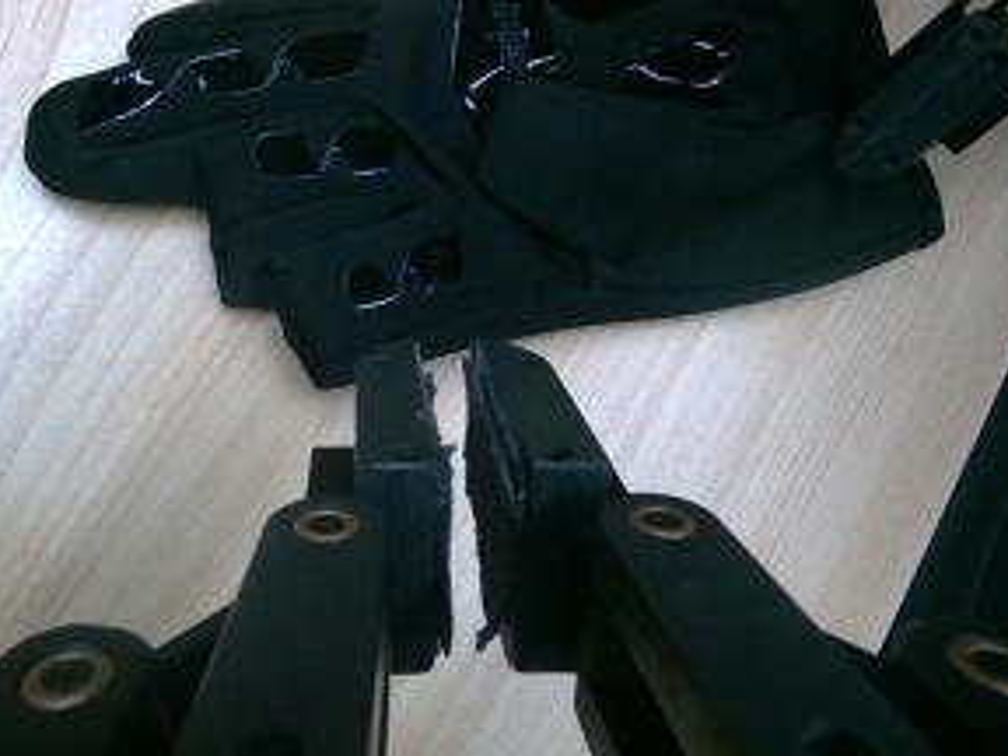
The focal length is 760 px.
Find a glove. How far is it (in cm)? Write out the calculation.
Position in the image: (470, 166)
Edges: (64, 194), (936, 194)
Apparent size = 936 − 64 = 872 px
Actual size ≈ 22.4 cm
Depth = focal length × actual size ÷ apparent size = 760 × 22.4 ÷ 872 = 19.5 cm
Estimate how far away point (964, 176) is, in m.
0.22
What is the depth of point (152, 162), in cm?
17.0
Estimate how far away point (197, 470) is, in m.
0.17
